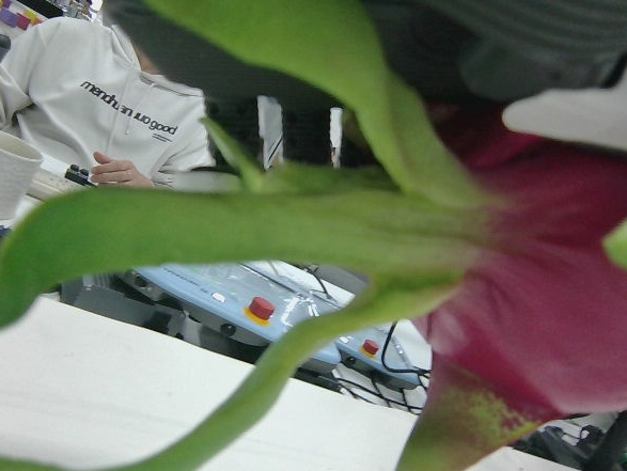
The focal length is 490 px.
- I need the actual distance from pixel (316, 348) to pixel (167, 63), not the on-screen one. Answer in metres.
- Straight line: 0.074 metres.
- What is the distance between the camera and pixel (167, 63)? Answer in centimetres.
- I'd estimate 9.6 centimetres.
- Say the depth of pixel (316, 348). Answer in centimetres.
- About 12.4 centimetres.
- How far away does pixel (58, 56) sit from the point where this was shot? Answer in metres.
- Looks like 1.130 metres.
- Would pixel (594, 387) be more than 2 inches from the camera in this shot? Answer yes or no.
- yes
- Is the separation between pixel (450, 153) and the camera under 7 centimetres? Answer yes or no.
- no
